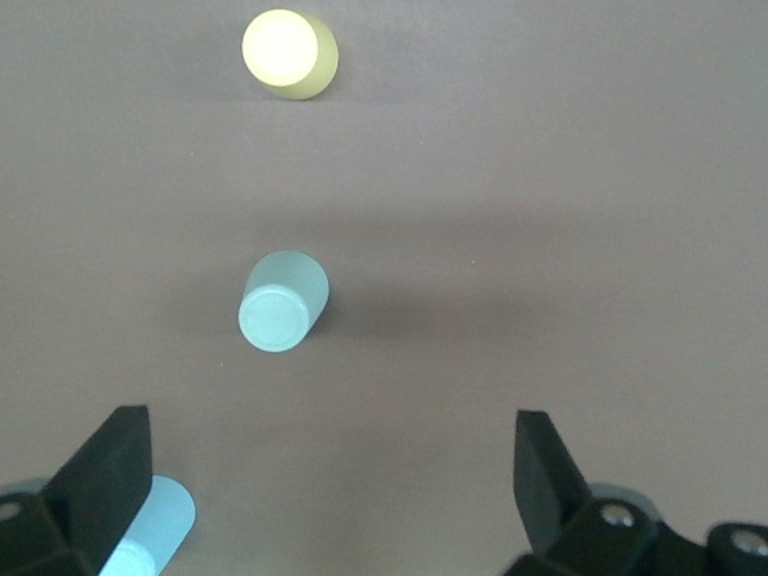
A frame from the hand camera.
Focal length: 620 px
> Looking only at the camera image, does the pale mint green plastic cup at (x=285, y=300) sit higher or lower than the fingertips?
higher
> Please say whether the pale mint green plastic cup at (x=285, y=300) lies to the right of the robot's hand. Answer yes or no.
no
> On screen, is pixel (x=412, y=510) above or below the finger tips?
below
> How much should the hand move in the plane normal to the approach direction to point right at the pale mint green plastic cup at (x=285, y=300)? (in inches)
left by 2.4 inches, then down by 2.2 inches
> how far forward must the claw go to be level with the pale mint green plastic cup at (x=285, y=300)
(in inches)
approx. 12.6 inches
